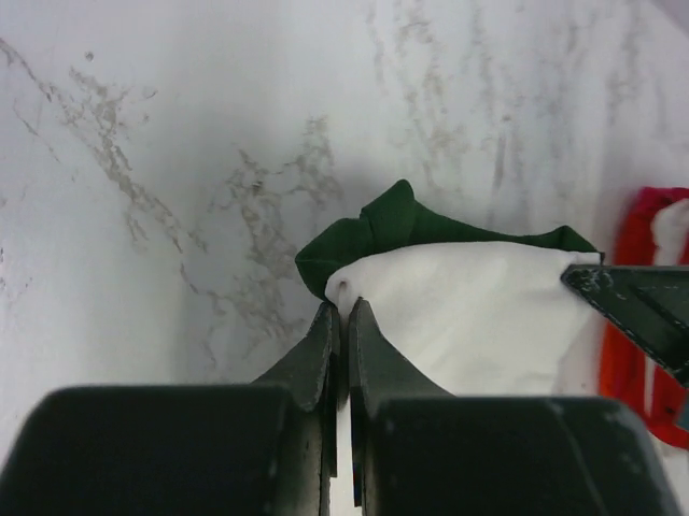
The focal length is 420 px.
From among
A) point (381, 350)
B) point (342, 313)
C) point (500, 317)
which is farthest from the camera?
point (500, 317)

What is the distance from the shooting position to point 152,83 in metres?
0.190

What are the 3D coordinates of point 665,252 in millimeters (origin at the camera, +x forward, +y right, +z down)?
(364, 275, -7)

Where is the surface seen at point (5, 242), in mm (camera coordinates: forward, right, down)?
(167, -138, -7)

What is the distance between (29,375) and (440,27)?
0.977 feet

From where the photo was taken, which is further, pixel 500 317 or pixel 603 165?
pixel 603 165

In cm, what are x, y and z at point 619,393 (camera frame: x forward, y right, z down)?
(41.6, 26.8, 13.4)

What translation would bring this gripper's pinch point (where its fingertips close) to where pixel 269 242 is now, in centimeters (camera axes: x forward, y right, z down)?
(7.8, -4.2, -2.8)

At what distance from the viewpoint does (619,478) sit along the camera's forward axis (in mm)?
30

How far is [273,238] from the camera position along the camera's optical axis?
22.8 centimetres

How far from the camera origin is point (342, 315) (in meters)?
0.128

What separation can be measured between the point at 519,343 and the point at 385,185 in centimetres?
13.5

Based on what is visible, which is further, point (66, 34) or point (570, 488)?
point (66, 34)

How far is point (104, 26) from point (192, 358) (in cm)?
15.5

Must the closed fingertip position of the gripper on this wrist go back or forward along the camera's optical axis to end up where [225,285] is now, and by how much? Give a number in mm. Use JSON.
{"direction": "forward", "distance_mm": 67}

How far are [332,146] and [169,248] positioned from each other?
10.5 centimetres

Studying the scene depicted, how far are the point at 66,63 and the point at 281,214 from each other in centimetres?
11.3

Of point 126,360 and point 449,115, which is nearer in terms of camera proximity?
point 126,360

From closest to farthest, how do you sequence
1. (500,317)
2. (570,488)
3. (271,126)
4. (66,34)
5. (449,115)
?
(570,488) < (66,34) < (271,126) < (500,317) < (449,115)

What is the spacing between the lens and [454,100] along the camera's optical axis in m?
0.288

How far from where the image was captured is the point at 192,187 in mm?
203

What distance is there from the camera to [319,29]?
0.755 ft

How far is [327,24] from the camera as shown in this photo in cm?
23.3

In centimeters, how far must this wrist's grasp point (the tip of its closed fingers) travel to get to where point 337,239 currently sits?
3.7

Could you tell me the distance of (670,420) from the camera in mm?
358

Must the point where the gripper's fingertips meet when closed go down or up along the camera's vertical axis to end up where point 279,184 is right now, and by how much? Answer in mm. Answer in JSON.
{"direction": "up", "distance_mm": 59}

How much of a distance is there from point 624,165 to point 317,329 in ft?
1.413
